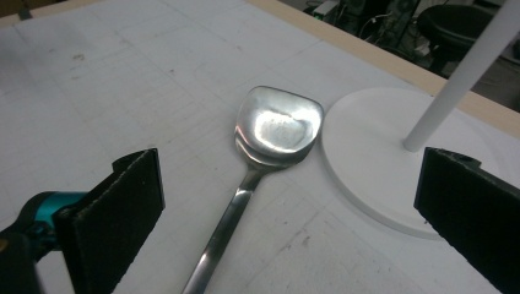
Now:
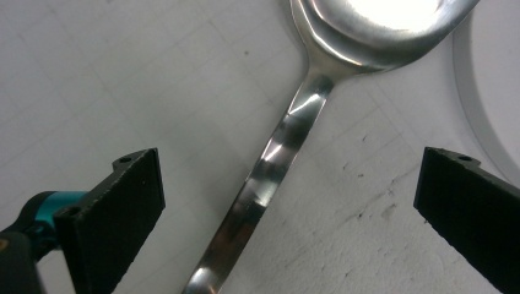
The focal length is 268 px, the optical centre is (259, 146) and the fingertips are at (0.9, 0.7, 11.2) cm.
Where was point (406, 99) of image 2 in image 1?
[303, 181]
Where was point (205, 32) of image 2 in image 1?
[194, 161]
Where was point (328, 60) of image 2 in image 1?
[258, 166]
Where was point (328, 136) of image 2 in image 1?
[263, 204]
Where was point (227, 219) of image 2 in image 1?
[209, 245]
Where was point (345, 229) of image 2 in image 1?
[281, 256]
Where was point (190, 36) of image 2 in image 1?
[186, 163]
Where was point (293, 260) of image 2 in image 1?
[251, 279]
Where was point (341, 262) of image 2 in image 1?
[282, 278]
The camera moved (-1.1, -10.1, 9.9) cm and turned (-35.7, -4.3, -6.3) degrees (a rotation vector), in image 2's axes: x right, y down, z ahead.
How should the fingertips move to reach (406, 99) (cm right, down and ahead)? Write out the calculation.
Match in image 1: (303, 181)
Lens distortion: small
Corrected for the turn = (303, 181) rotated by (35.7, 4.3, 6.3) degrees = (337, 8)
Disparity in y = 8 - 99 = -91 px
Pixels from centre = 8 - 146 = -138 px
Depth = (focal length * move down - pixels from centre * move ahead) / disparity = (268 * (-10.1) - (-138) * 9.9) / (-91) = (-2706.8 - (-1366.2)) / (-91) = -1340.6 / (-91) = 14.7 cm
Right of the camera = (x - centre x) * depth / focal length = (406 - 259) * 14.7 / 268 = 8.1 cm
Down from the camera = (y - centre y) * depth / focal length = (99 - 146) * 14.7 / 268 = -2.6 cm
From the fingertips = (right, down, depth) - fingertips = (8.1, -2.6, 14.7) - (0.9, 0.7, 11.2) = (7.2, -3.3, 3.5) cm
Would closing now pinch that exact spot? no
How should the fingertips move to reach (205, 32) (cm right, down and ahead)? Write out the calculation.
Match in image 1: (194, 161)
Lens distortion: small
Corrected for the turn = (194, 161) rotated by (35.7, 4.3, 6.3) degrees = (214, -31)
Disparity in y = -31 - 32 = -63 px
Pixels from centre = -31 - 146 = -177 px
Depth = (focal length * move down - pixels from centre * move ahead) / disparity = (268 * (-10.1) - (-177) * 9.9) / (-63) = (-2706.8 - (-1752.3)) / (-63) = -954.5 / (-63) = 15.2 cm
Right of the camera = (x - centre x) * depth / focal length = (205 - 259) * 15.2 / 268 = -3.1 cm
Down from the camera = (y - centre y) * depth / focal length = (32 - 146) * 15.2 / 268 = -6.5 cm
From the fingertips = (right, down, depth) - fingertips = (-3.1, -6.5, 15.2) - (0.9, 0.7, 11.2) = (-4.0, -7.2, 4.0) cm
Would closing now pinch that exact spot? no
